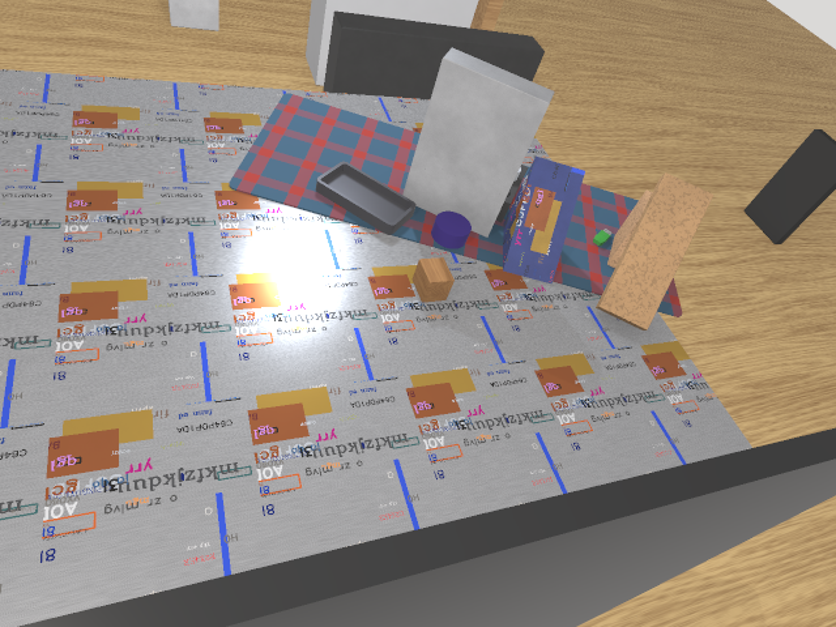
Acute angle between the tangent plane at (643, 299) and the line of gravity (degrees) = 48 deg
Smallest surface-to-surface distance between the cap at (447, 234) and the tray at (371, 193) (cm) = 3.2 cm
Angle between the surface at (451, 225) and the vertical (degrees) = 90 deg
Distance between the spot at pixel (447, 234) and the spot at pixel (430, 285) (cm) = 10.4 cm
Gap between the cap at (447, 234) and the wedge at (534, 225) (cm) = 5.2 cm
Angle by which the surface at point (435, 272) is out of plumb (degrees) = 90 deg
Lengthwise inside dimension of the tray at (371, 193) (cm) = 11.3 cm
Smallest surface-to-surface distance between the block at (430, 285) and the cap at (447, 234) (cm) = 5.7 cm
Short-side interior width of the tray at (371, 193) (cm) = 5.5 cm
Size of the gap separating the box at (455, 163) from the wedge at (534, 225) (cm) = 1.5 cm
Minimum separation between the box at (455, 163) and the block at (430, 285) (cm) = 11.1 cm
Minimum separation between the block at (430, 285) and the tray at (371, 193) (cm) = 7.6 cm
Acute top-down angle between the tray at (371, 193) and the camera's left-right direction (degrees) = 31 deg
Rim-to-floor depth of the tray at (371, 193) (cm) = 1.2 cm
